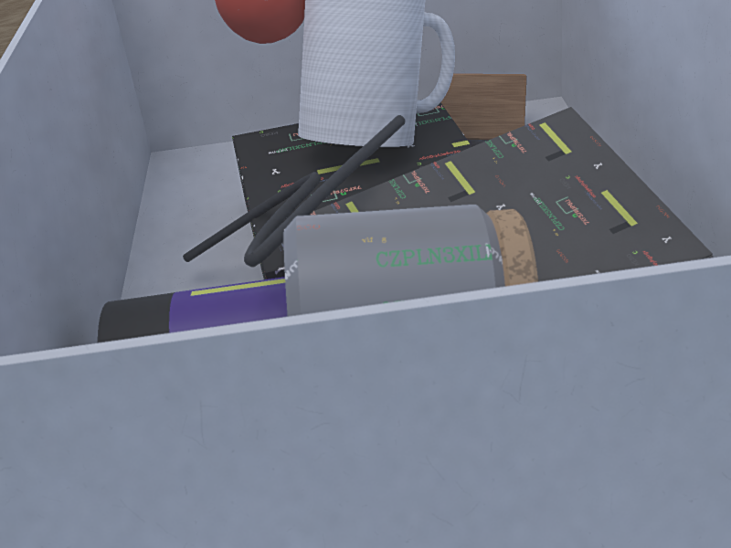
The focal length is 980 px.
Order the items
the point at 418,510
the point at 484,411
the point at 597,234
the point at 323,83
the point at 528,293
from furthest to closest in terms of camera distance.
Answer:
the point at 323,83 > the point at 597,234 > the point at 418,510 > the point at 484,411 > the point at 528,293

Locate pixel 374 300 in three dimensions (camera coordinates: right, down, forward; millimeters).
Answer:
(4, 11, 424)

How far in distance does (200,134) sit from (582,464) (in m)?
0.64

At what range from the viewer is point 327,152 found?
0.75 meters

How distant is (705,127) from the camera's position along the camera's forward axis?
58.1 centimetres

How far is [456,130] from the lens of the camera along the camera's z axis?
0.76 meters

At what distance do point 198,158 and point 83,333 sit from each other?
32.2cm

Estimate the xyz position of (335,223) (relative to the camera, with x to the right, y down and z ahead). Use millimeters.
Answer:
(-13, -23, 445)

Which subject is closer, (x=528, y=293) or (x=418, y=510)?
(x=528, y=293)

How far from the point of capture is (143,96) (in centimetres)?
89.4

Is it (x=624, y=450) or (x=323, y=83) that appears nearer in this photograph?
(x=624, y=450)

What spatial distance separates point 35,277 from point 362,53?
27.0 cm

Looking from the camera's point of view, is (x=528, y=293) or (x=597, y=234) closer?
(x=528, y=293)

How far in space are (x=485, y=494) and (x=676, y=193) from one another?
353 millimetres

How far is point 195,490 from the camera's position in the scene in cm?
34.9

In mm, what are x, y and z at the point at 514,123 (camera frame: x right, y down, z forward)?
(126, -126, 827)

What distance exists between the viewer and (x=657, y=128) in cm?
66.8

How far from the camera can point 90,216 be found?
0.67m

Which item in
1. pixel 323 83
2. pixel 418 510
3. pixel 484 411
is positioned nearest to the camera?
pixel 484 411

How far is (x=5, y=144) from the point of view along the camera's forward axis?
1.702ft

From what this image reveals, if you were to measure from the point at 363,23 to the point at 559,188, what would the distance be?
19.4cm

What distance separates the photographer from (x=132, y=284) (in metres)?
0.74

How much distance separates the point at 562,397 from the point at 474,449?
0.121 ft
